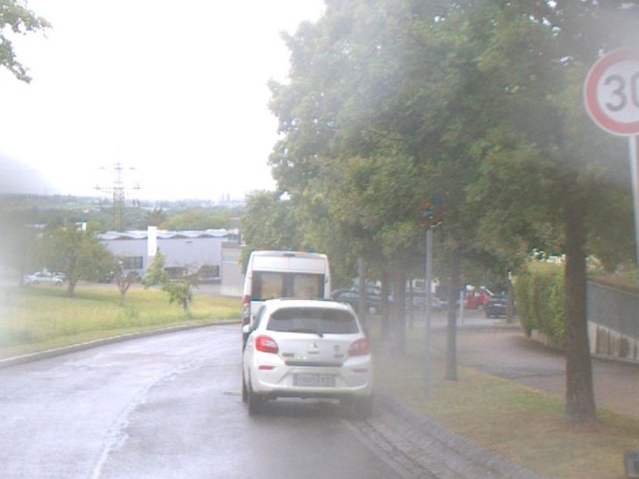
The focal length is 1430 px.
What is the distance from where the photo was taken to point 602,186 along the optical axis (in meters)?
13.0

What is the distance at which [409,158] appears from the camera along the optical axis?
51.0 ft

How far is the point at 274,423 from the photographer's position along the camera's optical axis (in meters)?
18.4

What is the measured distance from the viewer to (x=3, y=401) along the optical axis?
64.2 ft

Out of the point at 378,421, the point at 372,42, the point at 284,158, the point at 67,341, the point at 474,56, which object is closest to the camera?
the point at 474,56

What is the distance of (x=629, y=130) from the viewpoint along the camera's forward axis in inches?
411

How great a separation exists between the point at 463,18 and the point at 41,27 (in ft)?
28.1

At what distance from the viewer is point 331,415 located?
18606 millimetres

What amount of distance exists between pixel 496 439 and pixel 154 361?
1908cm

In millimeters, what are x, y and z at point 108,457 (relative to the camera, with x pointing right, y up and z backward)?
(-1972, -1948, -13183)

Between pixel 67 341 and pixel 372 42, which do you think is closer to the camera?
pixel 372 42

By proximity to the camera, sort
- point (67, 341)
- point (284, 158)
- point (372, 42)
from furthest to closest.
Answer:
point (67, 341)
point (284, 158)
point (372, 42)

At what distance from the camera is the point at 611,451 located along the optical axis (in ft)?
39.3

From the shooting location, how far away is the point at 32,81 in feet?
62.0

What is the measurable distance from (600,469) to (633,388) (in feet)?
41.5

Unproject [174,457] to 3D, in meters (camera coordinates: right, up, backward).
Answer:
(-1.37, -1.97, -13.44)

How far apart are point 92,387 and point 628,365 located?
12.3 m

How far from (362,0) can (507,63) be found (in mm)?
4053

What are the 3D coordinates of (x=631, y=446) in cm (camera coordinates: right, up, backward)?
(255, -164, -1219)

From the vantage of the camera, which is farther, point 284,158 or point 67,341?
point 67,341

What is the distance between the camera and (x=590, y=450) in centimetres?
1202

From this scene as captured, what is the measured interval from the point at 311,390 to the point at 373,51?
525 centimetres
